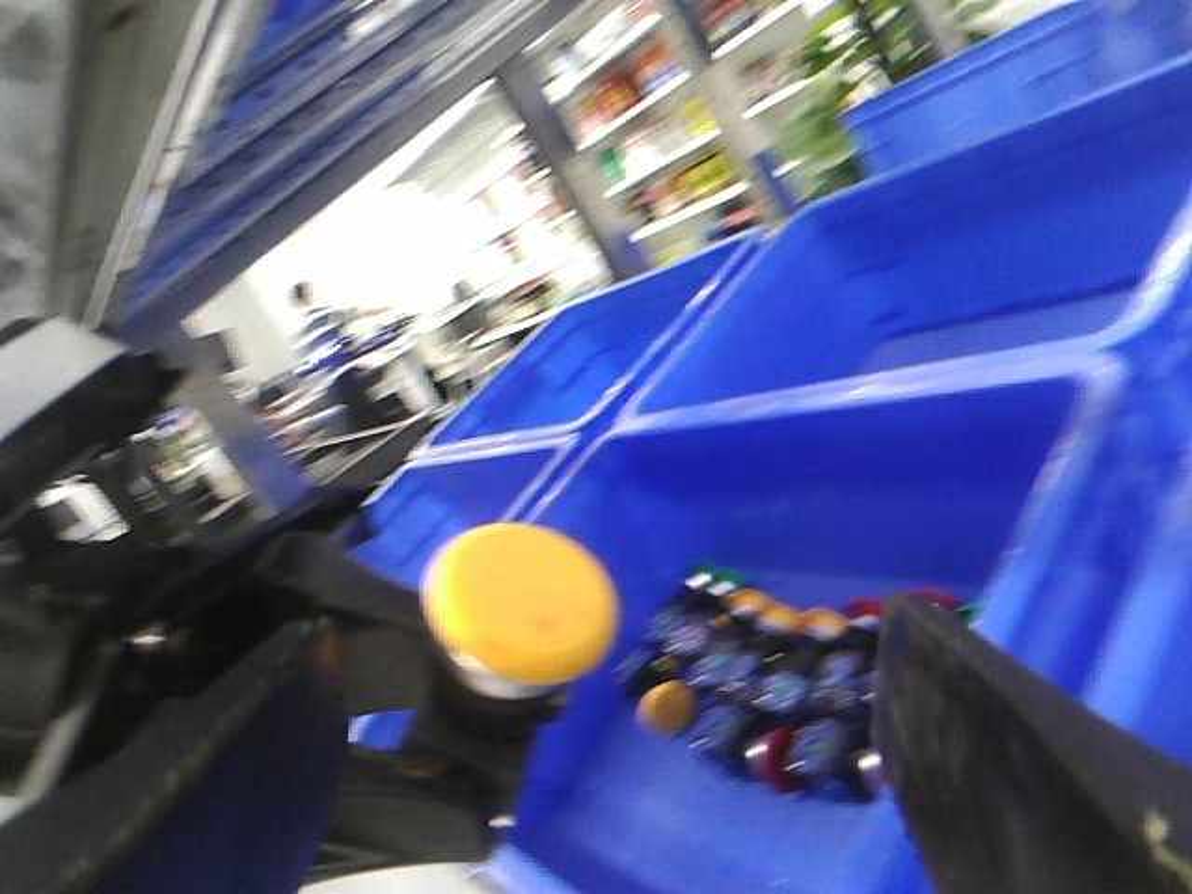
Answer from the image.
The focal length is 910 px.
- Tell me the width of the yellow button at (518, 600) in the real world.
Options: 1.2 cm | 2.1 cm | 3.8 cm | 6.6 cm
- 3.8 cm
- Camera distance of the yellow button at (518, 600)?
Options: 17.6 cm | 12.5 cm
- 17.6 cm
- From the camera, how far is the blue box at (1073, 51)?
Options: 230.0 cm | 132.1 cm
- 132.1 cm
